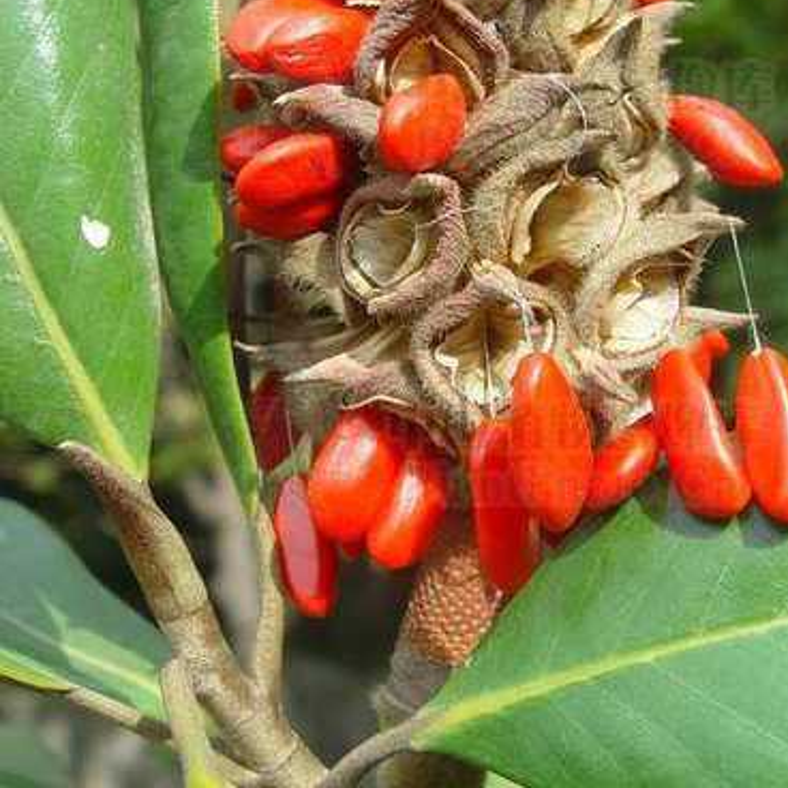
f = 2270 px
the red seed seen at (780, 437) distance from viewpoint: 0.196 m
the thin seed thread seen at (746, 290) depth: 0.209 m
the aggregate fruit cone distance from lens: 0.208 m
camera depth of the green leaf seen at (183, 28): 0.227 m
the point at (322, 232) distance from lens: 0.213 m
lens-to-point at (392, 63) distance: 0.208 m
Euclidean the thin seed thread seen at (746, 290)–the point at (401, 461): 0.035 m
